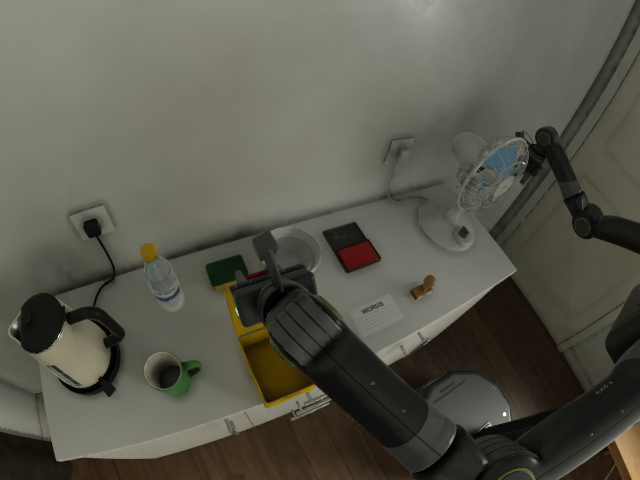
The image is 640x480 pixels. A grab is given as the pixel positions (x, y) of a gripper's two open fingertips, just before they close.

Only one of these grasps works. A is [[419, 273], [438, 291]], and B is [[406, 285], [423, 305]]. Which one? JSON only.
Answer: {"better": "A", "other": "misses"}

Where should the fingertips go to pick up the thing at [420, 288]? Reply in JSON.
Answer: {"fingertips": [[415, 284], [436, 286]]}

